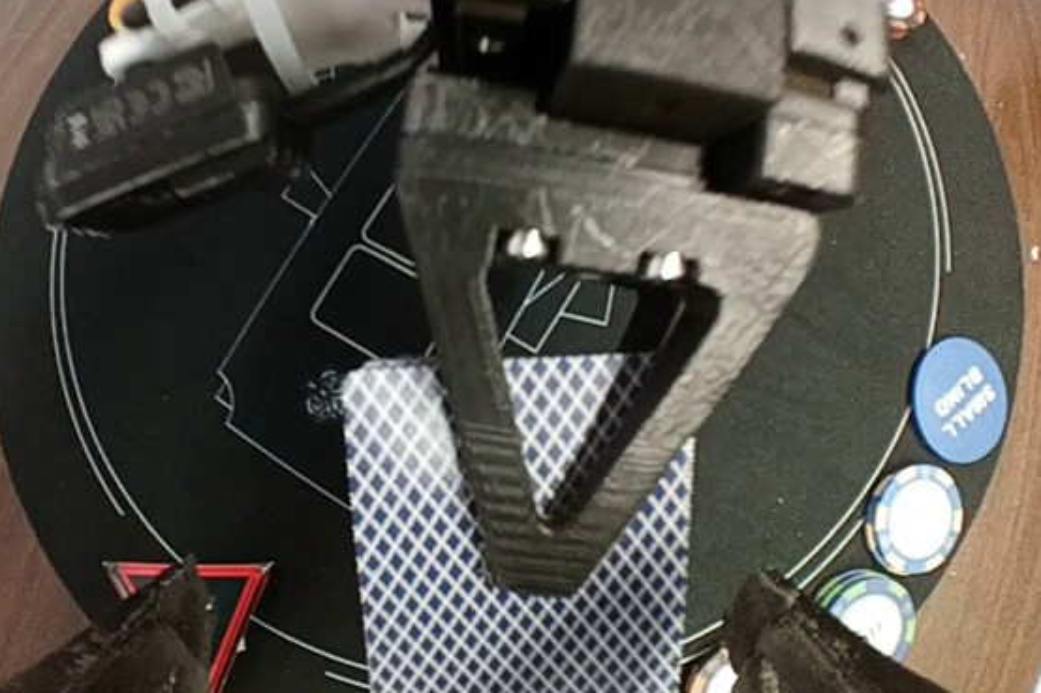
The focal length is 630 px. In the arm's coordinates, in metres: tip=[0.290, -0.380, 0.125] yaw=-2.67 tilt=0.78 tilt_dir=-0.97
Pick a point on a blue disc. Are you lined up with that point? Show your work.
Blue disc: pixel (961, 397)
Going straight down, the gripper lands at: (478, 599)
Gap right in the picture ≈ 0.175 m
Gap up in the picture ≈ 0.043 m
Picture right, in the arm's axes = (cos(yaw), sin(yaw)) = (cos(-2.67), sin(-2.67)) = (-0.891, -0.454)
Picture up, in the arm's axes = (-sin(yaw), cos(yaw)) = (0.454, -0.891)
Move = gap right × picture right + gap up × picture up = 0.175 × (-0.891, -0.454) + 0.043 × (0.454, -0.891) = (-0.136, -0.118) m
Target = tip + move = (0.290, -0.380) + (-0.136, -0.118) = (0.154, -0.498) m
Distance to move = √((-0.136)² + (-0.118)²) = 0.180 m
Lined up (within 0.02 m)? 0.180 ≥ 0.02, so no
